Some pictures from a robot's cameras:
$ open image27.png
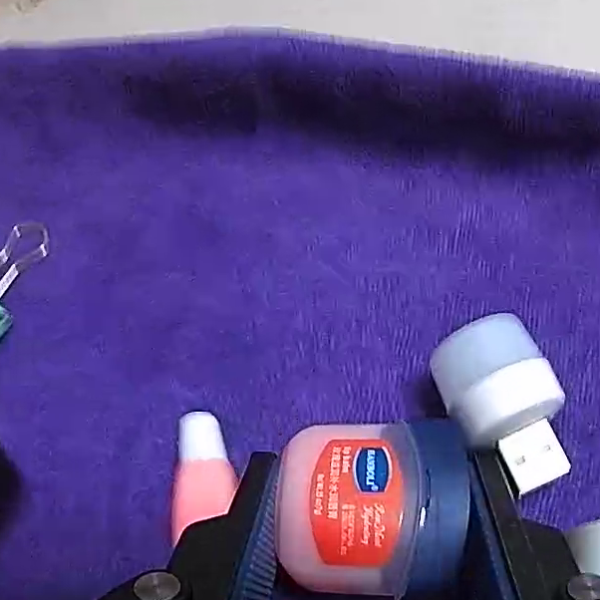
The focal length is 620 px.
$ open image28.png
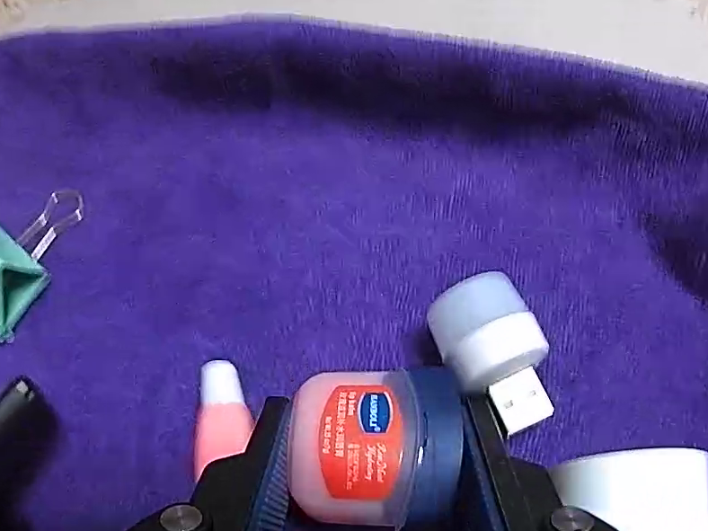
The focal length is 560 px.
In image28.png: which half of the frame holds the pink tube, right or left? left
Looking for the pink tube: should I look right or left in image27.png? left
